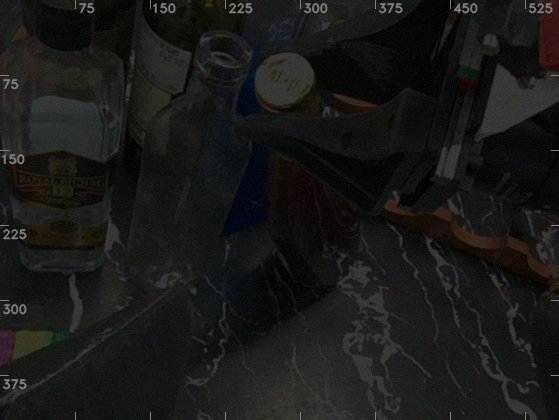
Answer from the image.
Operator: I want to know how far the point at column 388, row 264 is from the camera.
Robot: Approx. 604 millimeters.
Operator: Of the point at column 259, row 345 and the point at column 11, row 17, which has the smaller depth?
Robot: The point at column 259, row 345.
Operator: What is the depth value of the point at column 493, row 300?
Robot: Approx. 616 millimeters.
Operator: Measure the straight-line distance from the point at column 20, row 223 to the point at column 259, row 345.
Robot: Approx. 209 millimeters.
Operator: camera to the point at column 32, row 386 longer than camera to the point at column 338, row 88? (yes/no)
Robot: No.
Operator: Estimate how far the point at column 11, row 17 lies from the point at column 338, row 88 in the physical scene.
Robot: Approx. 474 millimeters.
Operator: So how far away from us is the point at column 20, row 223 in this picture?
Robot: Approx. 446 millimeters.
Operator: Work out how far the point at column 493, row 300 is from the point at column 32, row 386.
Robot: Approx. 595 millimeters.
